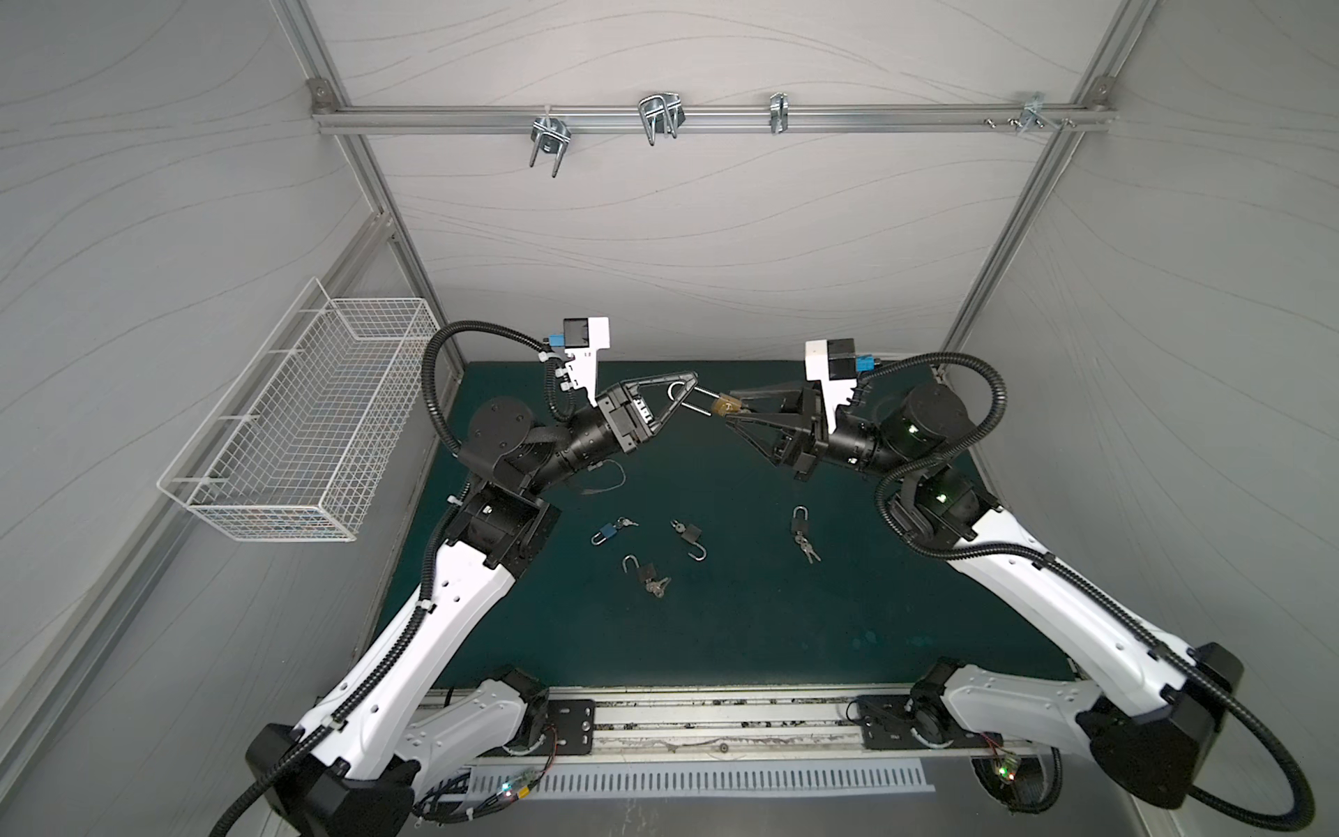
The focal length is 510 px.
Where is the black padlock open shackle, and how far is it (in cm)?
(692, 533), 95.1 cm
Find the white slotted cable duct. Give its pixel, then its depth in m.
(486, 780), 0.713 m
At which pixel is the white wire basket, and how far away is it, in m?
(306, 436), 0.704 m
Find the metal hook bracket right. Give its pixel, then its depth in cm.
(1032, 111), 78.4 cm
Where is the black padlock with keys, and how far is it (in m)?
(648, 572), 0.903 m
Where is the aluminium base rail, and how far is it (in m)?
(556, 723), 0.748 m
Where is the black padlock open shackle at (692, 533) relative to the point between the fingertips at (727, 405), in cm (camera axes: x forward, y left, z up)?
39.6, 3.2, -23.4
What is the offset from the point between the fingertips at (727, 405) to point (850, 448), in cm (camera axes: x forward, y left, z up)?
-2.6, -12.5, -4.5
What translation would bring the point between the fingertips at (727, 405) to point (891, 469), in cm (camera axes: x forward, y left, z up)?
-2.4, -16.8, -6.6
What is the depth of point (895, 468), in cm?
52.9
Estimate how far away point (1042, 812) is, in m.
0.69
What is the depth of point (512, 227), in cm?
100.2
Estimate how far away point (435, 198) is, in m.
0.94
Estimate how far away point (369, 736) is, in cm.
38.4
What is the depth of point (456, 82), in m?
0.80
